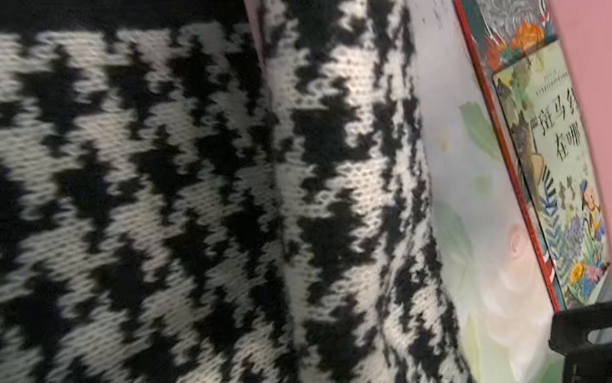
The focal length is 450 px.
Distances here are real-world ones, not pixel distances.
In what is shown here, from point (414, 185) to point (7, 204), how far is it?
0.371ft

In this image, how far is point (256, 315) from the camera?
0.173 meters

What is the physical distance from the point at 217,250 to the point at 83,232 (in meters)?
0.041

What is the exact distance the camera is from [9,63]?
14.1cm

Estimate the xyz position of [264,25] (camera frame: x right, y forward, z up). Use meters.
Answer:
(-0.010, 0.119, 0.040)

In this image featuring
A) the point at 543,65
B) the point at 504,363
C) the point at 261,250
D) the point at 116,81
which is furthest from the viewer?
the point at 543,65

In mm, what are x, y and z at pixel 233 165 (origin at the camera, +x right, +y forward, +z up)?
(-26, 176, 9)

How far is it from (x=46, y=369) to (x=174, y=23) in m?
0.108

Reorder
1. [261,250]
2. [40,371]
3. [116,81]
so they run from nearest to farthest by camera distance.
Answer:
[40,371] < [116,81] < [261,250]

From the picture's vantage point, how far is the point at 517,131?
1.011 ft

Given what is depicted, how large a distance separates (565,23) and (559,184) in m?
0.282

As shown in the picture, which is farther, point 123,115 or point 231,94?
point 231,94

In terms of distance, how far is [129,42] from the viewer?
16.0 centimetres

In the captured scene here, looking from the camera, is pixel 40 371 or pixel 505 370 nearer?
pixel 40 371

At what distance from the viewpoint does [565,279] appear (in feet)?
1.064

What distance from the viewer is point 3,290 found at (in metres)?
0.133

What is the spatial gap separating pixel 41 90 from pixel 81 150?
0.062 feet

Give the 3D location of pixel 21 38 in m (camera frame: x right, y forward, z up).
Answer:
(-0.080, 0.143, 0.042)

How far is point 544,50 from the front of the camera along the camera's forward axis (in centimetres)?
34.4

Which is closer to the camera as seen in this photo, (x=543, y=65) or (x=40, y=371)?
(x=40, y=371)

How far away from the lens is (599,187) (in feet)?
0.340

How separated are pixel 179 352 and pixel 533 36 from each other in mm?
341

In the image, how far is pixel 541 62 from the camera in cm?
34.0
